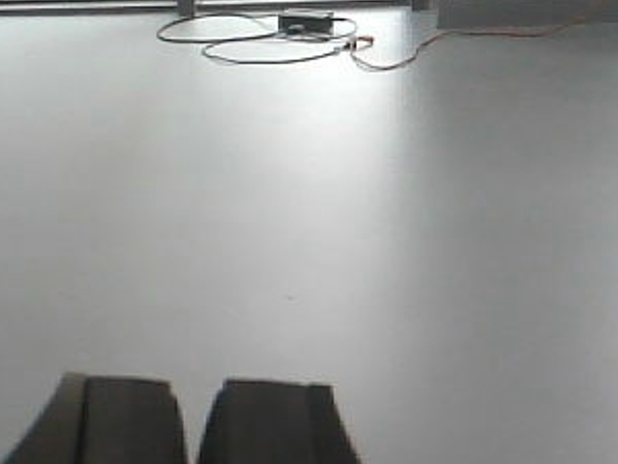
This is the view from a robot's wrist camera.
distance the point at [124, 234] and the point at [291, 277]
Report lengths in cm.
39.5 centimetres.
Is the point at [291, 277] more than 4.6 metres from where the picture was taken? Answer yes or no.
No.
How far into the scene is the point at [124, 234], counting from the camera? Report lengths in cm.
210.2 centimetres.
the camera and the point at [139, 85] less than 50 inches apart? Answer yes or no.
No.
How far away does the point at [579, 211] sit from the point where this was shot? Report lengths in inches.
85.0 inches.
